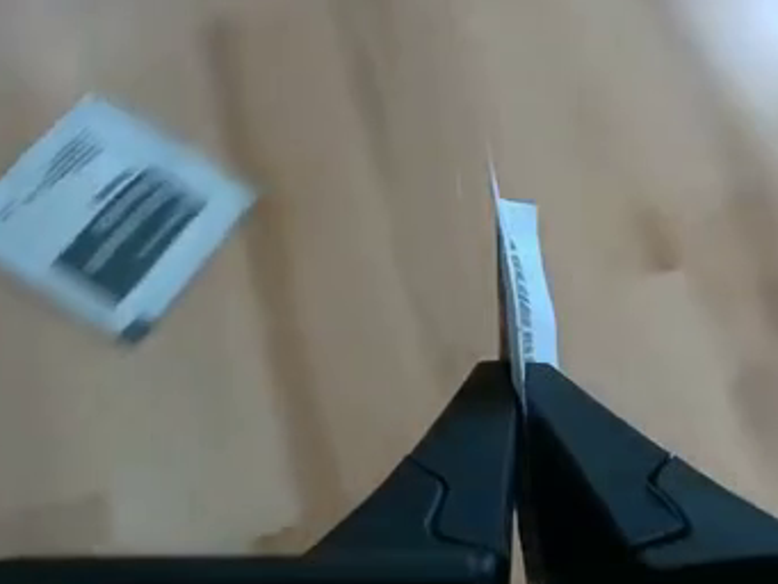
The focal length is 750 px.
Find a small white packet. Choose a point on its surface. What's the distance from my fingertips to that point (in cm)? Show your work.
Where the fingertips would meet: pixel (532, 406), depth ≈ 10.9 cm
Small white packet: pixel (110, 211), depth ≈ 20.1 cm
Forward = object depth − fingertip depth = 20.1 − 10.9 = 9.2 cm
Right of the fingertips ≈ -10.5 cm
Down from the fingertips ≈ -3.7 cm
Total distance = √(forward² + right² + down²) = √(9.2² + (-10.5)² + (-3.7)²) = 14.4 cm
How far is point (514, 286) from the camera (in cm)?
11.5
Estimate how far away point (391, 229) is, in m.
0.220
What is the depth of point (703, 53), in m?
0.275
